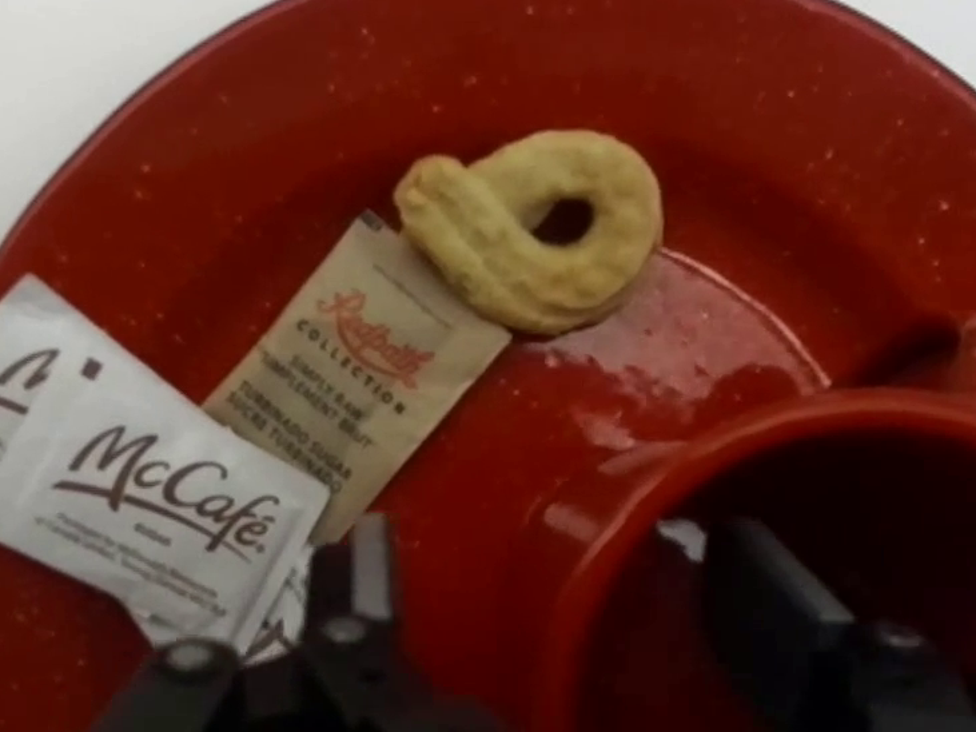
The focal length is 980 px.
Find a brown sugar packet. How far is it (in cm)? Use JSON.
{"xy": [377, 347], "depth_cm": 21.8}
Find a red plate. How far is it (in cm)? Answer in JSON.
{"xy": [876, 218], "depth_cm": 20.2}
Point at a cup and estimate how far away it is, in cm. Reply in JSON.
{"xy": [971, 534], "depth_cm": 16.5}
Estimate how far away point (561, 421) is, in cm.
22.2
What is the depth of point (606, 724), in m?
0.22
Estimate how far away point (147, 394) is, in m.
0.21
